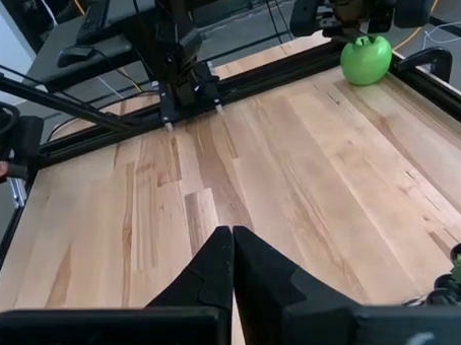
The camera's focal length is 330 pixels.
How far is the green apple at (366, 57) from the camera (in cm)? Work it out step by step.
True span ≈ 7.8 cm
Edge pixels: (366, 37), (366, 84)
Span in pixels = 84 - 37 = 47 px
Distance = focal length × true span / span in pixels = 330 × 7.8 / 47 = 54.8 cm
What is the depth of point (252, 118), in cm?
61.0
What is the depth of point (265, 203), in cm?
45.7
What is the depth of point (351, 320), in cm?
3.7
